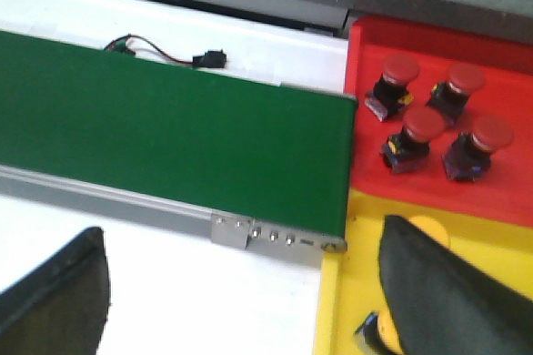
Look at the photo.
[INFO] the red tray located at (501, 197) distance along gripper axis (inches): 12.4
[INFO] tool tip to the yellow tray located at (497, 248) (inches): 16.1
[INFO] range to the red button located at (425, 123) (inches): 16.5
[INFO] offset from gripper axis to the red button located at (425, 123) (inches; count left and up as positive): (-6.6, -2.6)
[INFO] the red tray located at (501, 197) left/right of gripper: right
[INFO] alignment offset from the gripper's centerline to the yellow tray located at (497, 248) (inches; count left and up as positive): (-9.6, -7.3)
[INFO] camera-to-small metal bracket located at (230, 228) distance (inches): 15.2
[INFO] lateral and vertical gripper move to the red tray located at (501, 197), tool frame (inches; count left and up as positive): (-10.4, -6.0)
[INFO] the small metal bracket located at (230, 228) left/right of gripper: left
